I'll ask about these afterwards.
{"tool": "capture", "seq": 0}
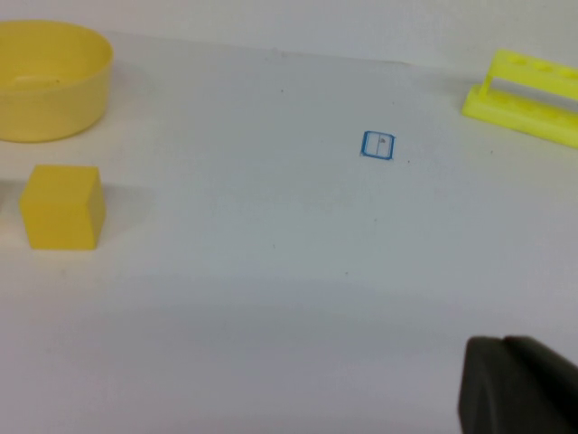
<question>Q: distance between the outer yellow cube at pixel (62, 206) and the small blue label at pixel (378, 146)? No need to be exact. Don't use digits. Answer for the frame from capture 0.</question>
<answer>twenty-five centimetres</answer>
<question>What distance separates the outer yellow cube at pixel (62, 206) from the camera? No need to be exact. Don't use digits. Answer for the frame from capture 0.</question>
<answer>thirty-one centimetres</answer>
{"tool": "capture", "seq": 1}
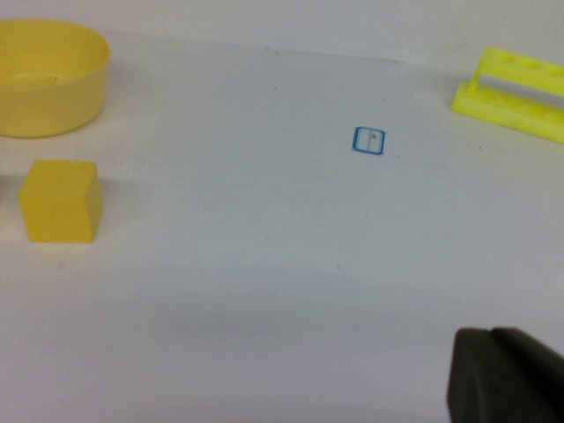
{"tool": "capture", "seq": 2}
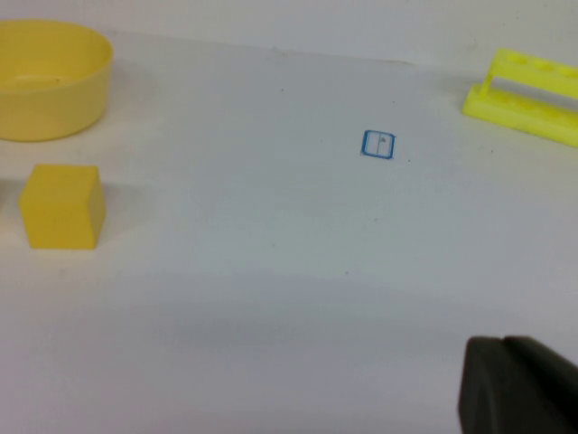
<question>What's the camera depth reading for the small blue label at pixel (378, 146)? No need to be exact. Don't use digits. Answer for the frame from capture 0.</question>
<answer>forty-five centimetres</answer>
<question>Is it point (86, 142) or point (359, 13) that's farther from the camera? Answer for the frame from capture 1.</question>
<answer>point (359, 13)</answer>
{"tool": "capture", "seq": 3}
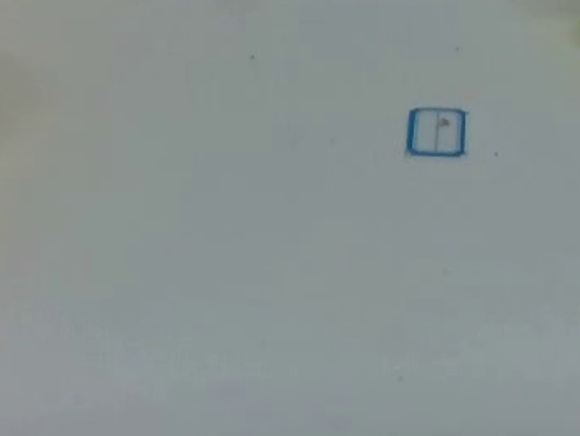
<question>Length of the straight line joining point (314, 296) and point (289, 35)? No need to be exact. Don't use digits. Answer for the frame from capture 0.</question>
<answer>thirty-three centimetres</answer>
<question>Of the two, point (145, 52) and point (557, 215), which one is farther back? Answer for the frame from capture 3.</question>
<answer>point (145, 52)</answer>
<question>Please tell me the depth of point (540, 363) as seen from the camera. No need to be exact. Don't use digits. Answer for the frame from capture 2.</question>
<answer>ten centimetres</answer>
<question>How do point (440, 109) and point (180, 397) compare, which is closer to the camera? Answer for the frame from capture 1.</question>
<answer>point (180, 397)</answer>
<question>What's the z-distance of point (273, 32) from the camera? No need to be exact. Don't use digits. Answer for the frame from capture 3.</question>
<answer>fifty-three centimetres</answer>
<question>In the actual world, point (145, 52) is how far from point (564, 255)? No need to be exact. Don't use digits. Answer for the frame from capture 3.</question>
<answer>twenty-five centimetres</answer>
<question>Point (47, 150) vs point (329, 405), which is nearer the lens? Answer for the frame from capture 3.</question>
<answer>point (329, 405)</answer>
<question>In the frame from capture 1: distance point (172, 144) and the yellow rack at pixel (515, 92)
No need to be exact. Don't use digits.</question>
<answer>thirty-three centimetres</answer>
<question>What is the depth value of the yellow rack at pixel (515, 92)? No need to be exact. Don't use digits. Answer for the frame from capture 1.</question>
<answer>fifty-two centimetres</answer>
